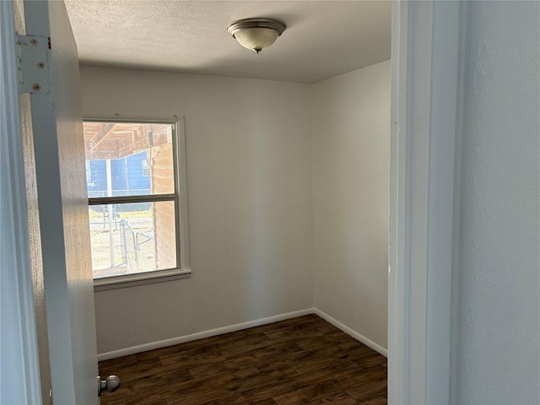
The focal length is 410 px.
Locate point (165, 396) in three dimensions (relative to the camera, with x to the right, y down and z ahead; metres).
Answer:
(-0.72, 1.35, 2.84)

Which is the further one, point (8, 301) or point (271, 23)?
point (271, 23)

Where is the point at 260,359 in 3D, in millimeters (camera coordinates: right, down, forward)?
(-80, 1282, 3352)

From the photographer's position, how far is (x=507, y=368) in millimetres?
826

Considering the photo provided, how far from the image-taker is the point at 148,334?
354cm

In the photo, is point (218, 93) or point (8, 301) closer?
point (8, 301)

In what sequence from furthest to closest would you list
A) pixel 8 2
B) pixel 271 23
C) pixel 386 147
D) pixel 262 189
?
pixel 262 189
pixel 386 147
pixel 271 23
pixel 8 2

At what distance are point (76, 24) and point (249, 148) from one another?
1893 millimetres

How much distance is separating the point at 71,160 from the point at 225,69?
2.61 metres

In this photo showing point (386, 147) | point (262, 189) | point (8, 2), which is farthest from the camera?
point (262, 189)

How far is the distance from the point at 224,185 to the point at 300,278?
127 centimetres

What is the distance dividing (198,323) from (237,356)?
1.76 ft

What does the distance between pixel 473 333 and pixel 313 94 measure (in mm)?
3436

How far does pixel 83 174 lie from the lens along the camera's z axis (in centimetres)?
122

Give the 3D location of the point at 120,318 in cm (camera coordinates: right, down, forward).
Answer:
(-125, 97, 342)

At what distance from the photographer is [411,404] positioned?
3.07 ft

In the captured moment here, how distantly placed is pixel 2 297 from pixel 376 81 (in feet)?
10.1

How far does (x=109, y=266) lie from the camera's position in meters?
3.40

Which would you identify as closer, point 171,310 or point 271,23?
point 271,23

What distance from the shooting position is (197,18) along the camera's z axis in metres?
2.11

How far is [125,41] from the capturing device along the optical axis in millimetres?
2508

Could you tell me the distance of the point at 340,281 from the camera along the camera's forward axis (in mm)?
3857

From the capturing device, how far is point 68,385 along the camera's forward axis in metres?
0.76
